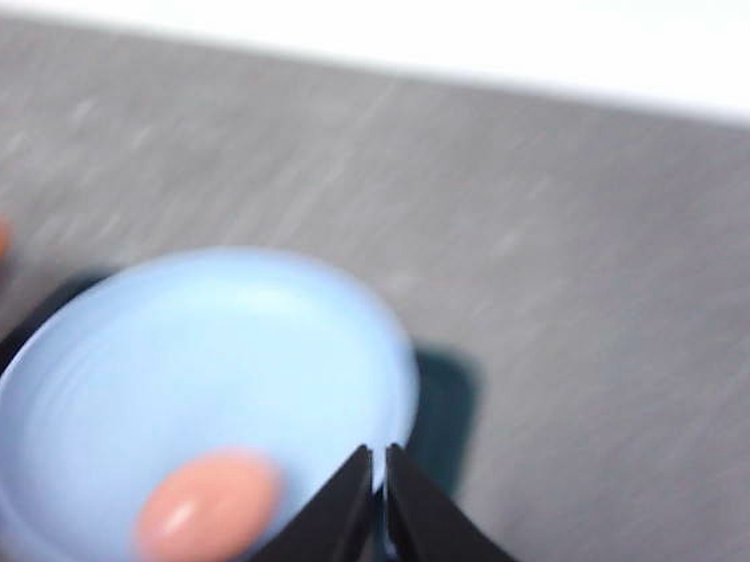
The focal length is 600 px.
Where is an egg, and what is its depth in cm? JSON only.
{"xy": [212, 506], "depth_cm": 24.3}
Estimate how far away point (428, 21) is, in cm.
63.4
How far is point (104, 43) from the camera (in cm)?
70.7
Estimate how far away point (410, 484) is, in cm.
10.3
